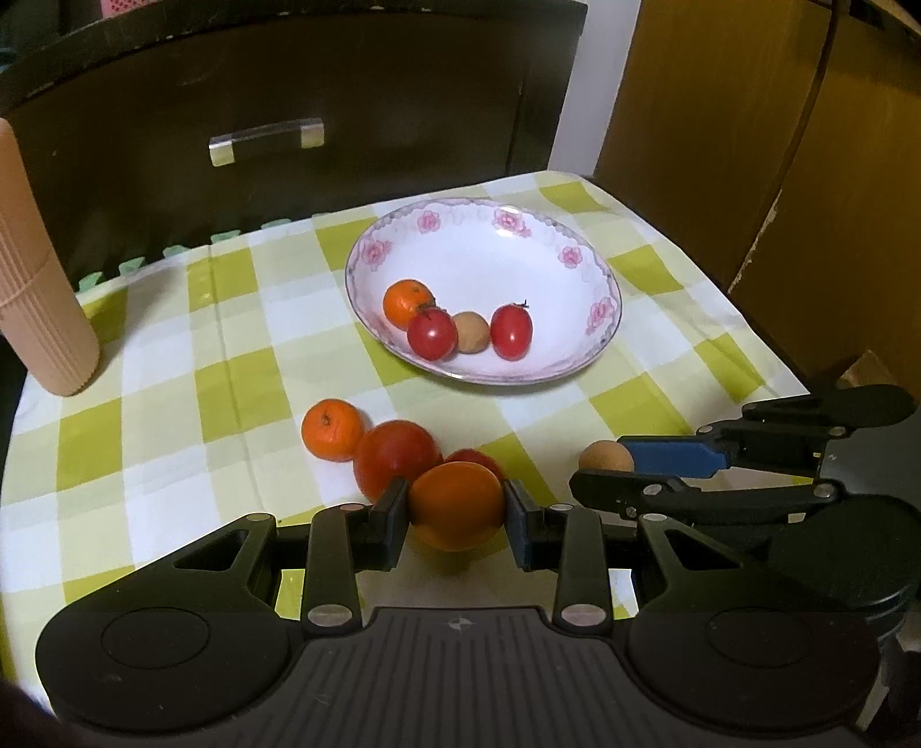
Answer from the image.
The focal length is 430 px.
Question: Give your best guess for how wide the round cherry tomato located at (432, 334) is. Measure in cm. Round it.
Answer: 3 centimeters

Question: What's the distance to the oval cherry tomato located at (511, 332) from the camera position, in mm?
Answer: 249 millimeters

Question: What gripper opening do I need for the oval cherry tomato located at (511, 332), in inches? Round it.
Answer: 1 inch

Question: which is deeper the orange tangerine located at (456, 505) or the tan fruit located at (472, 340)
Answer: the tan fruit

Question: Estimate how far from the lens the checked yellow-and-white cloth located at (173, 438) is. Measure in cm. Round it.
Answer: 21 centimeters

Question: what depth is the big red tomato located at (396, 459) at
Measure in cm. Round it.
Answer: 18 centimeters

